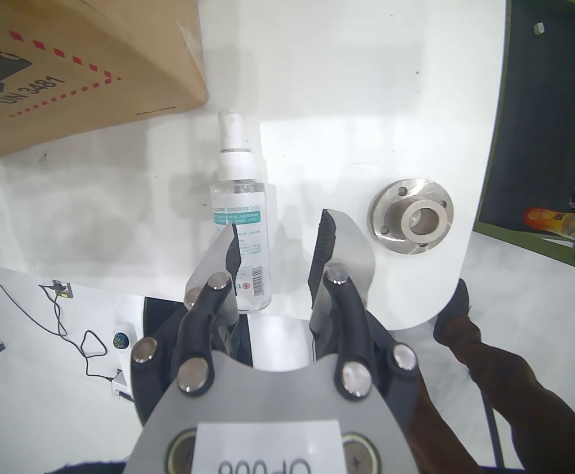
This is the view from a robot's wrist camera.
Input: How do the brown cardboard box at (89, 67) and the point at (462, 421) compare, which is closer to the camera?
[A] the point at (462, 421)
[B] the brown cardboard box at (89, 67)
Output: [B] the brown cardboard box at (89, 67)
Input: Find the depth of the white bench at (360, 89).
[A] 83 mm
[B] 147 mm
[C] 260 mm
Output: [B] 147 mm
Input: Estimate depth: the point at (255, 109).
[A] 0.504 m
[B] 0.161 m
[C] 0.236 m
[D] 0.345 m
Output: [B] 0.161 m
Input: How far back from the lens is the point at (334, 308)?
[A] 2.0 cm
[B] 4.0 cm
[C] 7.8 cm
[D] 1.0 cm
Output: [C] 7.8 cm
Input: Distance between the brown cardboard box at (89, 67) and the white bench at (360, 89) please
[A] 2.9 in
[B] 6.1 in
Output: [B] 6.1 in
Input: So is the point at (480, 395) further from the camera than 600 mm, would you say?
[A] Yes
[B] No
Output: [A] Yes
